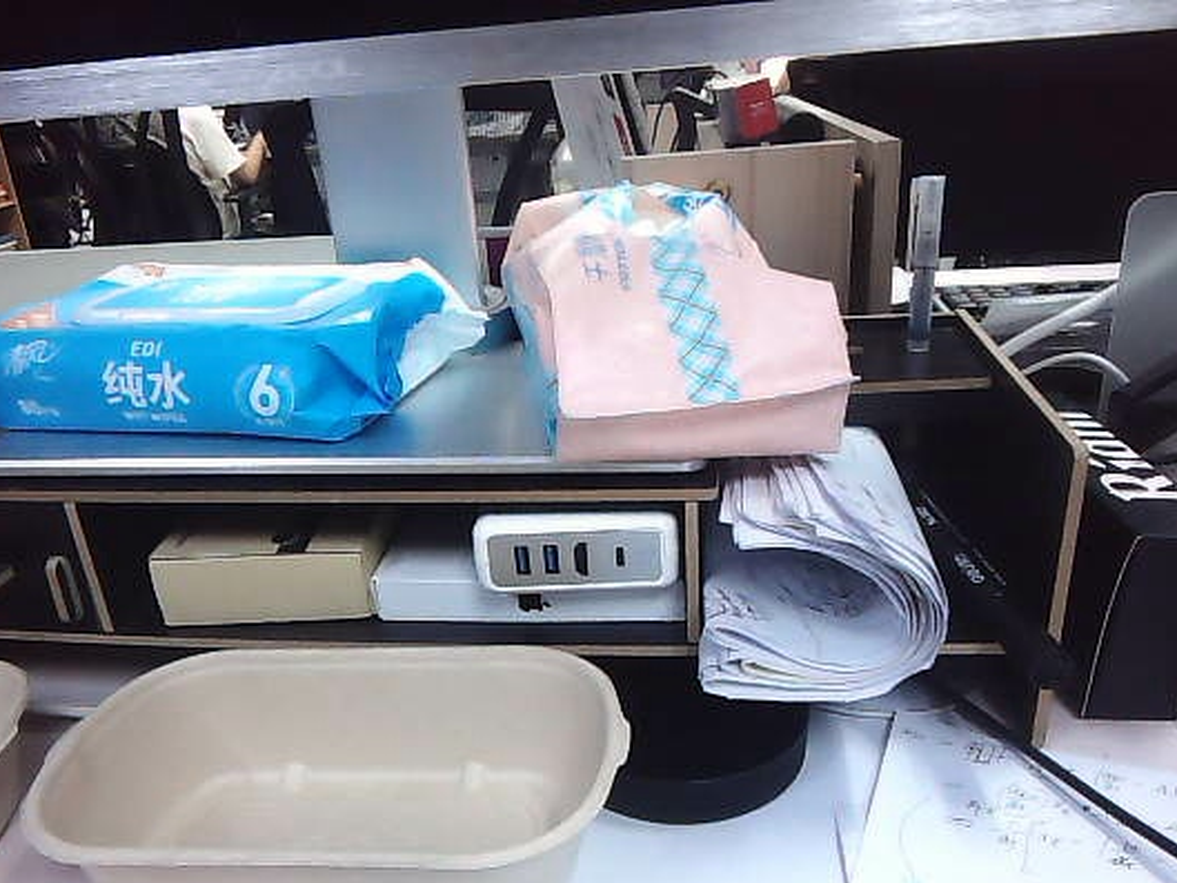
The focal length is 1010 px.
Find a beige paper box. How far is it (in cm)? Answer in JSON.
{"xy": [330, 810], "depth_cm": 37.6}
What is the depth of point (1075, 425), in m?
0.467
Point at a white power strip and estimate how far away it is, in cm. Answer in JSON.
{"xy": [575, 548], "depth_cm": 38.0}
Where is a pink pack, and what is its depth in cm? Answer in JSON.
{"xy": [690, 312], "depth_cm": 35.0}
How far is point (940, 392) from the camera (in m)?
0.438
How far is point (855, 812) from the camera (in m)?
0.363
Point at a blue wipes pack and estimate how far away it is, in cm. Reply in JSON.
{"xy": [201, 348], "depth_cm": 39.4}
